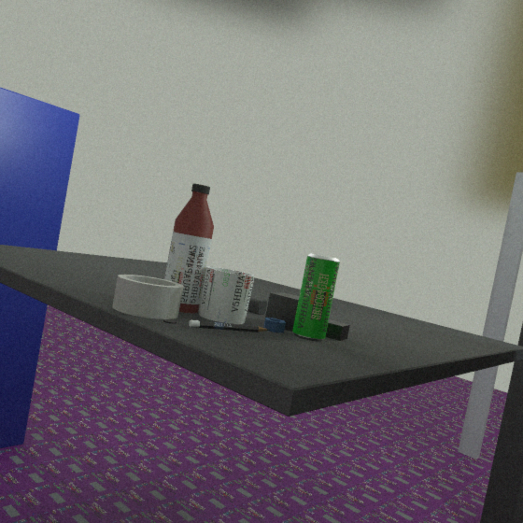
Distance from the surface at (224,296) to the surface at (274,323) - 9.0 centimetres
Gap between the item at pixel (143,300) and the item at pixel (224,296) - 4.3 centimetres
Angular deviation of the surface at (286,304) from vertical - 0°
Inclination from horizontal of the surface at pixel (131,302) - 90°
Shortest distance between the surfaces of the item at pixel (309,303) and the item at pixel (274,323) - 1.4 centimetres
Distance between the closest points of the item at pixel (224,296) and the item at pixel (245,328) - 4.5 centimetres
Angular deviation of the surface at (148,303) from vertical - 0°
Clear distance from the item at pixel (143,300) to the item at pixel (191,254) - 0.9 centimetres
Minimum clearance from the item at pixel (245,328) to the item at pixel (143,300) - 4.2 centimetres
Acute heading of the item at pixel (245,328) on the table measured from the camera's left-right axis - 31°
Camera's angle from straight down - 87°
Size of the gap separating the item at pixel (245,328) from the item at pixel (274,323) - 1.7 centimetres
